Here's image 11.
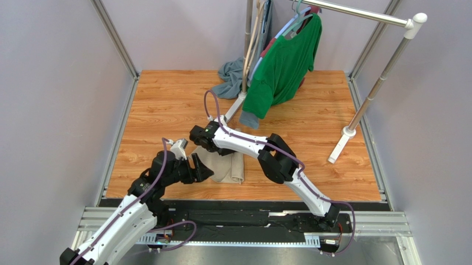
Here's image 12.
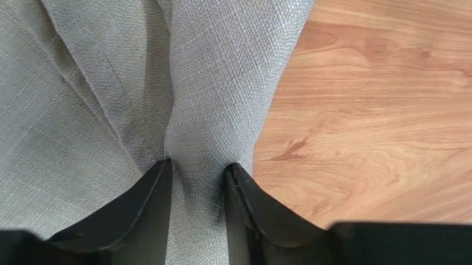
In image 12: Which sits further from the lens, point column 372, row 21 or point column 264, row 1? point column 372, row 21
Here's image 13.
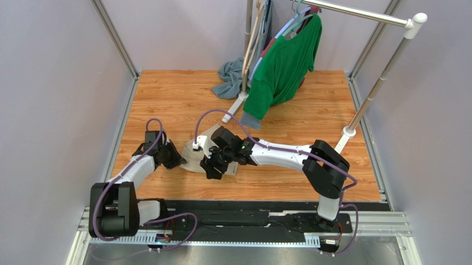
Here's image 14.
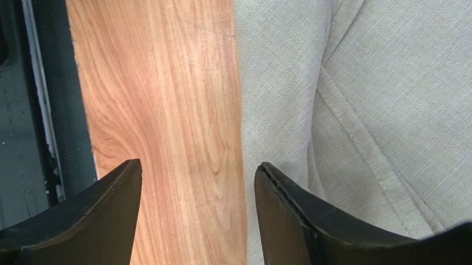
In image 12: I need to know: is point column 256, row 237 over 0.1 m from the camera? no
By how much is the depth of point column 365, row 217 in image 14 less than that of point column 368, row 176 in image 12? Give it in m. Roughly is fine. 0.04 m
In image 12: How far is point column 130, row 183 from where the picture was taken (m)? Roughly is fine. 0.15 m
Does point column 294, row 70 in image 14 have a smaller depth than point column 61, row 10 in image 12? no
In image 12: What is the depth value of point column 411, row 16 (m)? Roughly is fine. 0.21 m
